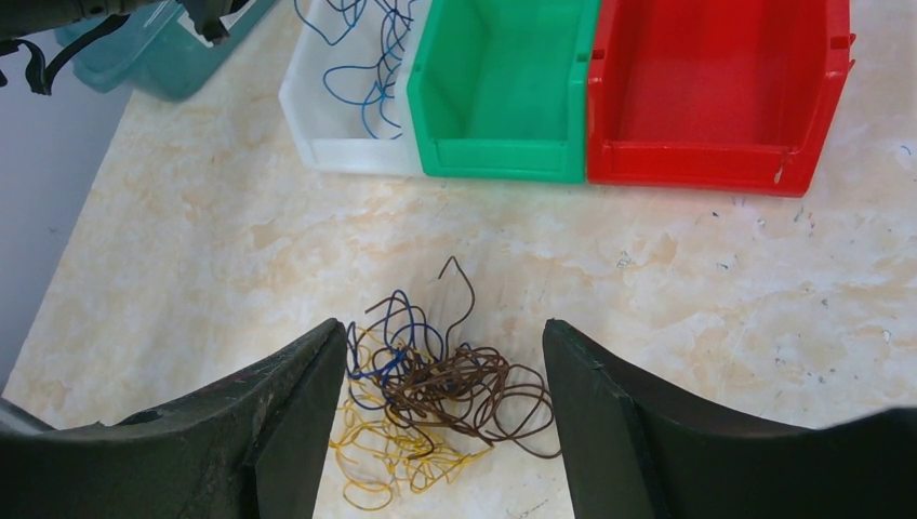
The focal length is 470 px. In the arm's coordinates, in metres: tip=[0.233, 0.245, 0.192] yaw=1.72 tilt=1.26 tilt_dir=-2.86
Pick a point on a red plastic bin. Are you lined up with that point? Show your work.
Red plastic bin: at (717, 72)
Spot straight below the gripper: (561, 385)
Gap right in the picture ≈ 0.127 m
Gap up in the picture ≈ 0.201 m
Picture right, in the arm's axes = (cos(yaw), sin(yaw)) = (cos(1.72), sin(1.72)) = (-0.149, 0.989)
Picture up, in the arm's axes = (-sin(yaw), cos(yaw)) = (-0.989, -0.149)
Move = gap right * picture right + gap up * picture up = 0.127 * (-0.149, 0.989) + 0.201 * (-0.989, -0.149) = (-0.218, 0.096) m
Target = tip + move = (0.233, 0.245) + (-0.218, 0.096) = (0.015, 0.341) m
Distance to move = sqrt((-0.218)^2 + 0.096^2) = 0.238 m
Lined up (within 0.02 m)? 0.238 >= 0.02, so no
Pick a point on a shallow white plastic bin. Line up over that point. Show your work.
Shallow white plastic bin: at (335, 124)
Spot straight below the gripper: (561, 385)
Gap right in the picture ≈ -0.170 m
Gap up in the picture ≈ 0.226 m
Picture right, in the arm's axes = (cos(yaw), sin(yaw)) = (cos(1.72), sin(1.72)) = (-0.149, 0.989)
Picture up, in the arm's axes = (-sin(yaw), cos(yaw)) = (-0.989, -0.149)
Move = gap right * picture right + gap up * picture up = -0.170 * (-0.149, 0.989) + 0.226 * (-0.989, -0.149) = (-0.198, -0.202) m
Target = tip + move = (0.233, 0.245) + (-0.198, -0.202) = (0.035, 0.043) m
Distance to move = sqrt((-0.198)^2 + (-0.202)^2) = 0.283 m
Lined up to begin with (within 0.02 m)? 0.283 >= 0.02, so no
